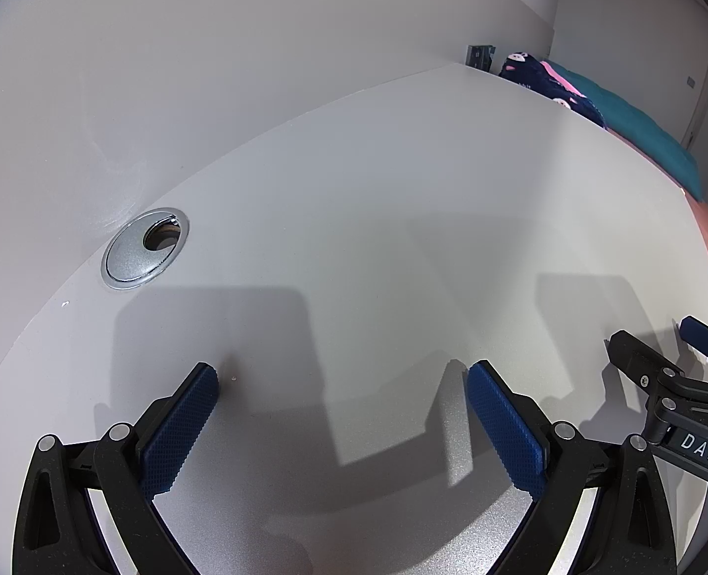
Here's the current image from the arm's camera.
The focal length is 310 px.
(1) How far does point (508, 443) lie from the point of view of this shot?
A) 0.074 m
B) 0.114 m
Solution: A) 0.074 m
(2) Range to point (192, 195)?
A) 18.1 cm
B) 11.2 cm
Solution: A) 18.1 cm
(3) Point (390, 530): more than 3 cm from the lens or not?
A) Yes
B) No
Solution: A) Yes
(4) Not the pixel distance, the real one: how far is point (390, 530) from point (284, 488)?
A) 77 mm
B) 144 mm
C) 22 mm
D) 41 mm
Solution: D) 41 mm
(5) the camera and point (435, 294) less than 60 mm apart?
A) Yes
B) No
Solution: B) No
